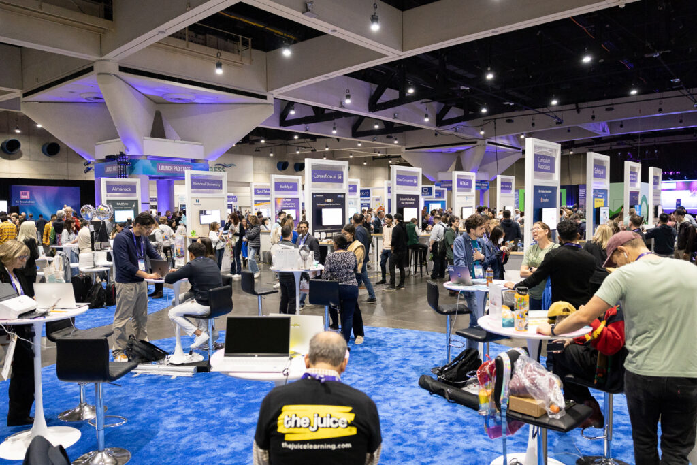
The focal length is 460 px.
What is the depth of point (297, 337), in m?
2.873
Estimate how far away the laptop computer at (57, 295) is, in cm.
354.1
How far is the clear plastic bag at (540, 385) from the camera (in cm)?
218.9
